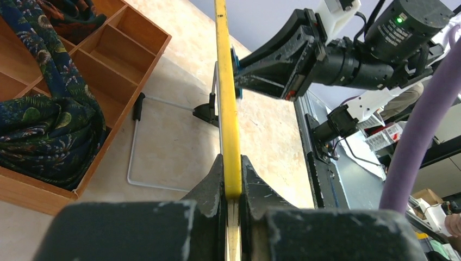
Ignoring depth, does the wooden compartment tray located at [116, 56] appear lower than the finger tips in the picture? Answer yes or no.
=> no
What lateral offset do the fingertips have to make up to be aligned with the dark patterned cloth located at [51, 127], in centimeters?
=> left: 15.5cm
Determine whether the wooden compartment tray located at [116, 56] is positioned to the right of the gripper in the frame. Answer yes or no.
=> no
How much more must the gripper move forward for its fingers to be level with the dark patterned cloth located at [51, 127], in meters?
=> roughly 0.047m
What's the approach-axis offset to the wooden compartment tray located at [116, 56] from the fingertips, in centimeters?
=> roughly 24.4cm
